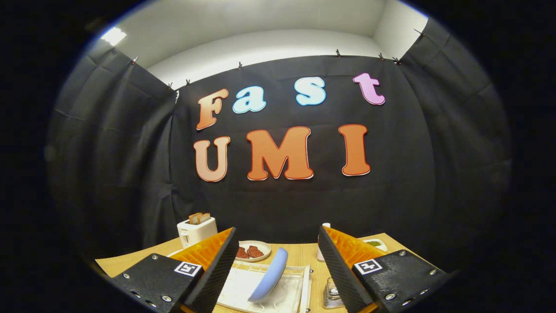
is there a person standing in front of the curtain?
no, nobody's there
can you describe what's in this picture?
a fisheye view from a gripper shows a wooden table with a toaster, a plate of food and a long blue object on something white, in front of black curtains with big colorful letters on them.
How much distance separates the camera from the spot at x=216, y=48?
1114 mm.
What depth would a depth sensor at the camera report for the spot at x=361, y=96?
791 mm.
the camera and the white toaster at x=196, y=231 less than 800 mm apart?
Yes.
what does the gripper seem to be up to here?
it seems to be reaching over a table set with food and kitchen items, though the exact task isn't clear.
